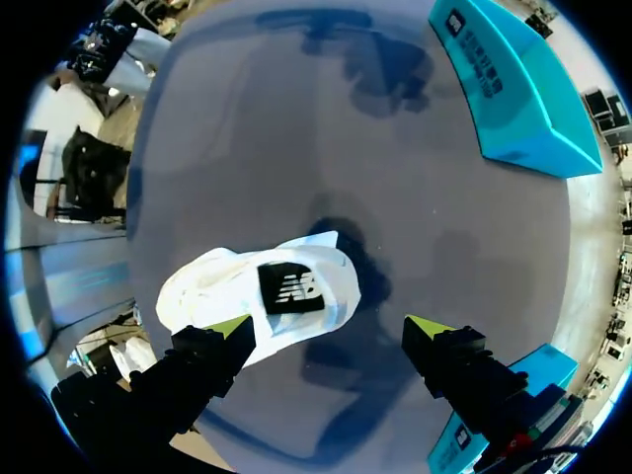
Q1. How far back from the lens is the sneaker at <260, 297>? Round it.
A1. 17 centimeters

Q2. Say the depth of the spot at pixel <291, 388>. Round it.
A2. 27 centimeters

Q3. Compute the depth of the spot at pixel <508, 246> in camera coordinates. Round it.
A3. 24 centimeters

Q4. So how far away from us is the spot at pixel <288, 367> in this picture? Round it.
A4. 27 centimeters

